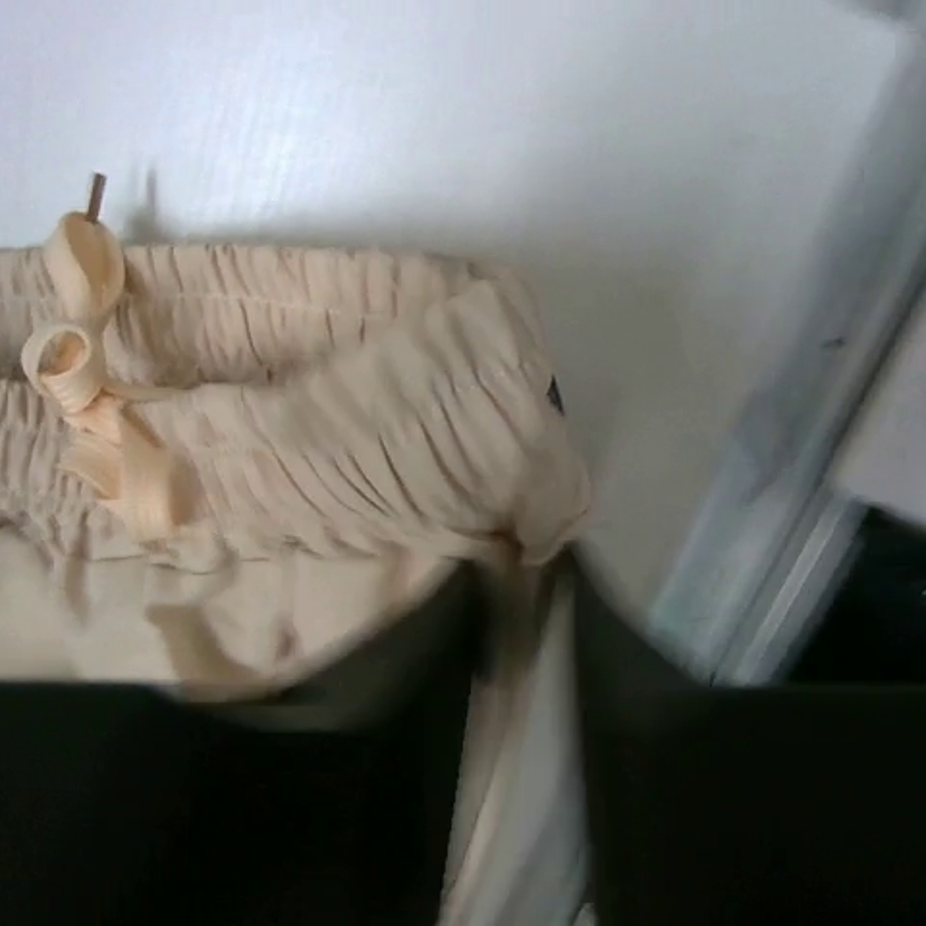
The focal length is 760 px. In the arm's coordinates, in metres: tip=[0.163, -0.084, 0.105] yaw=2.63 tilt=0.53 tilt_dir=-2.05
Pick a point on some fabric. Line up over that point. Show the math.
Fabric: pixel (305, 429)
Going straight down, the gripper lands at: (526, 544)
Error right in the image ~ -0.049 m
Error up in the image ~ 0.018 m
Image right, in the arm's axes = (cos(yaw), sin(yaw)) = (cos(2.63), sin(2.63)) = (-0.872, 0.490)
Image up, in the arm's axes = (-sin(yaw), cos(yaw)) = (-0.490, -0.872)
Move = error right * image right + error up * image up = -0.049 * (-0.872, 0.490) + 0.018 * (-0.490, -0.872) = (0.034, -0.040) m
New position = tip + move = (0.163, -0.084) + (0.034, -0.040) = (0.197, -0.124) m
Distance to move = sqrt(0.034**2 + (-0.040)**2) = 0.052 m
Already lined up (within 0.02 m)? 0.052 >= 0.02, so no
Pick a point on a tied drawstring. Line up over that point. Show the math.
Tied drawstring: pixel (112, 454)
Going straight down, the gripper lands at: (526, 544)
Error right in the image ~ -0.107 m
Error up in the image ~ 0.004 m
Image right, in the arm's axes = (cos(yaw), sin(yaw)) = (cos(2.63), sin(2.63)) = (-0.872, 0.490)
Image up, in the arm's axes = (-sin(yaw), cos(yaw)) = (-0.490, -0.872)
Move = error right * image right + error up * image up = -0.107 * (-0.872, 0.490) + 0.004 * (-0.490, -0.872) = (0.091, -0.056) m
New position = tip + move = (0.163, -0.084) + (0.091, -0.056) = (0.254, -0.140) m
Distance to move = sqrt(0.091**2 + (-0.056)**2) = 0.107 m
Already lined up (within 0.02 m)? 0.107 >= 0.02, so no
